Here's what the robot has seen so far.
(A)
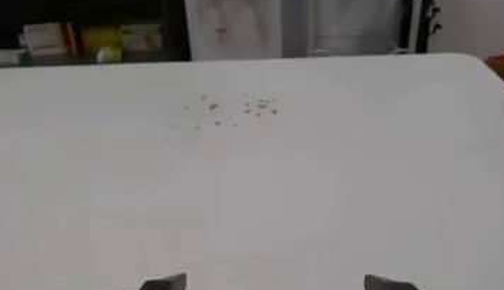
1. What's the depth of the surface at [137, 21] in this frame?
1828 millimeters
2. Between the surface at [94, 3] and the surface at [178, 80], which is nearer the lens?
the surface at [178, 80]
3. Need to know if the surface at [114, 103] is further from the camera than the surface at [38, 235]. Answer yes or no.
yes
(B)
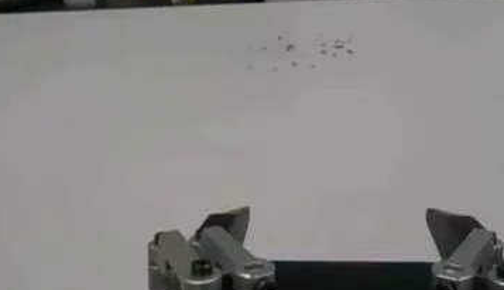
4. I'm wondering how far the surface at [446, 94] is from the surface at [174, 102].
254 millimeters
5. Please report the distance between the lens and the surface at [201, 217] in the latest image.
322 millimeters
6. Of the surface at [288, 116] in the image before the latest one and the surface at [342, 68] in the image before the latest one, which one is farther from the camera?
the surface at [342, 68] in the image before the latest one
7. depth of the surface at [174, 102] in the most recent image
451 millimeters
